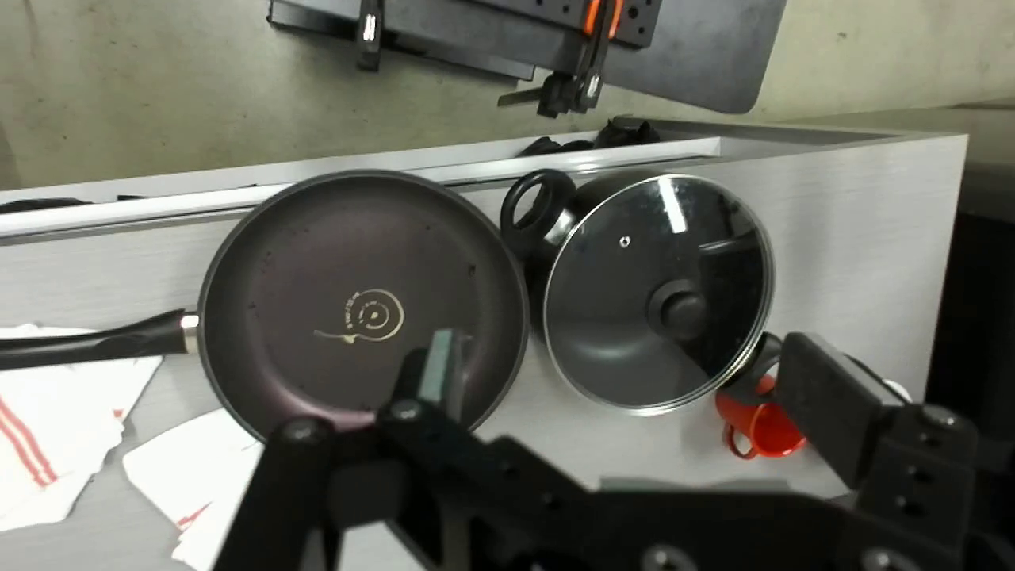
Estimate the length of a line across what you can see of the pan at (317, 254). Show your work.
Actual span ≈ 22.1 cm
Edge pixels: (256, 209), (269, 434)
Apparent span = √((269 − 256)² + (434 − 209)²) = 225 px
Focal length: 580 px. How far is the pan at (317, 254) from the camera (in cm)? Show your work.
Depth = focal length × actual span / apparent span = 580 × 22.1 / 225 = 57.0 cm
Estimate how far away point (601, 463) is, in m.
0.723
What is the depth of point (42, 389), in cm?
53.9
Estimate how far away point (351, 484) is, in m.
0.109
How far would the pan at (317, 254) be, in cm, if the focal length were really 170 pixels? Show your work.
Depth = focal length × actual span / apparent span = 170 × 22.1 / 225 = 16.7 cm
